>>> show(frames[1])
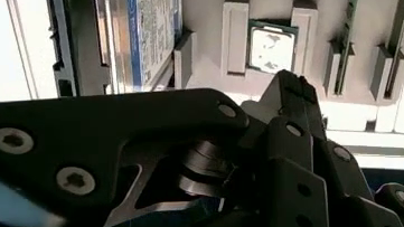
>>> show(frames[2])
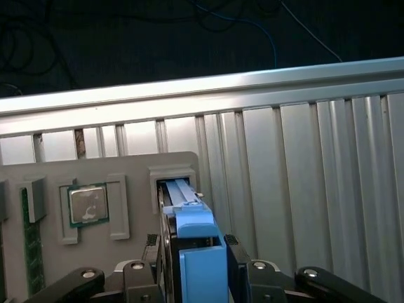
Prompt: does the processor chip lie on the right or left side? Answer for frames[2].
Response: left

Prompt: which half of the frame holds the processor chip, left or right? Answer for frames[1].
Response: right

